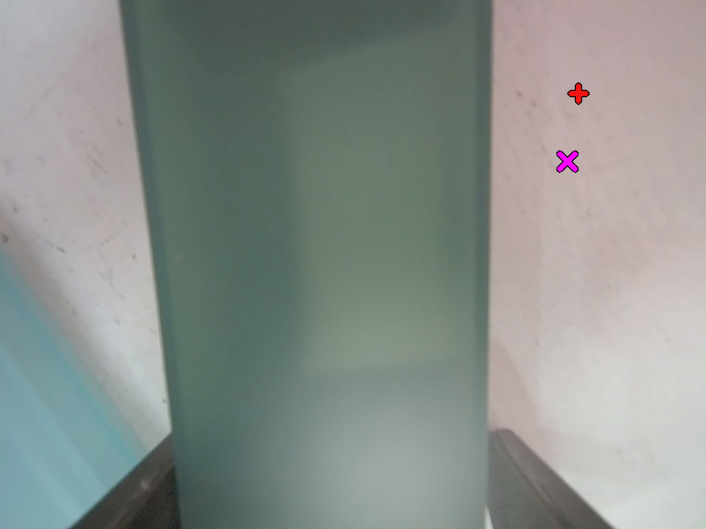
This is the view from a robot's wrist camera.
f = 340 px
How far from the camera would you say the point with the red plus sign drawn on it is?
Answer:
8.4 cm
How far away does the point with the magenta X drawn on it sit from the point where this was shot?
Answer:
8.7 cm
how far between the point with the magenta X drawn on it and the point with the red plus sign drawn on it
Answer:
1.5 cm
